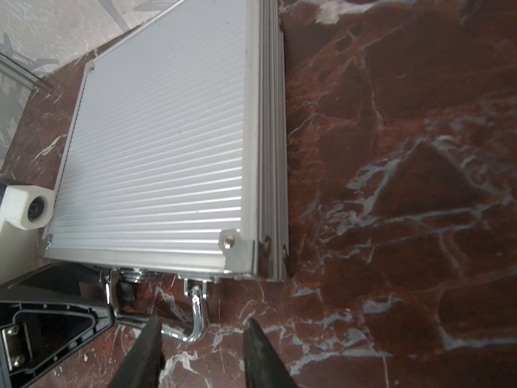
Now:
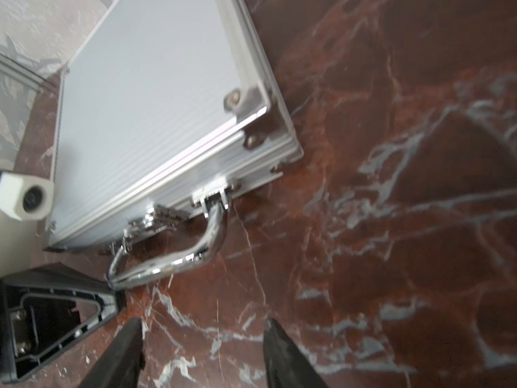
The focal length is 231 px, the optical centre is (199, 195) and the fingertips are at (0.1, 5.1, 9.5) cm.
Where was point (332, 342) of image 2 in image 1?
[322, 334]
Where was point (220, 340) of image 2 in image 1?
[222, 335]
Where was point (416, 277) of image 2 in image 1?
[392, 277]
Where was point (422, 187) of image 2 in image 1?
[398, 203]
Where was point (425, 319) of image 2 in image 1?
[399, 312]
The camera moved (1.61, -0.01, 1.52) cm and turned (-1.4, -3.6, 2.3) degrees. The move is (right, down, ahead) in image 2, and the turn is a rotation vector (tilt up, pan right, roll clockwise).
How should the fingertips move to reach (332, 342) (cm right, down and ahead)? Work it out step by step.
Same point in image 1: (322, 334)
Lens distortion: small, but non-square pixels can throw off triangulation
Estimated depth: about 11.5 cm
Right of the camera: about 6.6 cm
Down from the camera: about 6.8 cm
From the fingertips = (right, down, depth) - fingertips = (6.6, 6.8, 11.5) - (0.1, 5.1, 9.5) = (6.5, 1.7, 2.0) cm
Would the fingertips close on that exact spot? no
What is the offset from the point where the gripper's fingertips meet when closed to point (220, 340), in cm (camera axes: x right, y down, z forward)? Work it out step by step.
Same point in image 1: (222, 335)
Lens distortion: small
Corrected for the turn = (222, 335) rotated by (1.4, 3.6, -2.3) degrees = (242, 327)
Shift in x = 242 - 220 = 22 px
Pixels from centre = 242 - 199 = 43 px
Depth = (focal length * move right - pixels from centre * move ahead) / shift = (231 * 1.61 - 43 * 1.52) / 22 = (371.91 - 65.36) / 22 = 306.55 / 22 = 13.9 cm
Right of the camera: about 1.3 cm
Down from the camera: about 8.1 cm
From the fingertips = (right, down, depth) - fingertips = (1.3, 8.1, 13.9) - (0.1, 5.1, 9.5) = (1.2, 3.0, 4.4) cm
Would the fingertips close on that exact spot? no
